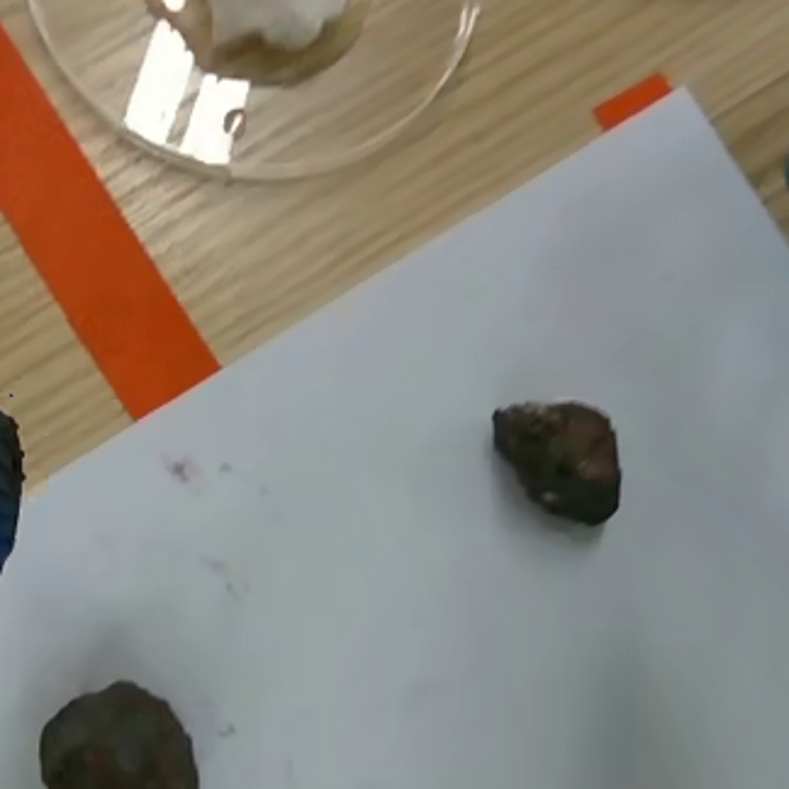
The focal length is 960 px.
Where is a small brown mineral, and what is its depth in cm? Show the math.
Location: (118, 765)
Endpoints: (45, 780), (188, 737)
Span in pixels = sqrt((188 - 45)^2 + (780 - 737)^2) = 149 px
Actual span ≈ 2.5 cm
Depth = focal length * actual span / span in pixels = 960 * 2.5 / 149 = 16.1 cm
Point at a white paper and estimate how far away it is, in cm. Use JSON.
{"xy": [534, 770], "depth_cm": 18.6}
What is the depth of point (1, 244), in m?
0.185
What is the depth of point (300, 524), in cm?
18.6
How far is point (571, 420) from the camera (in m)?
0.177
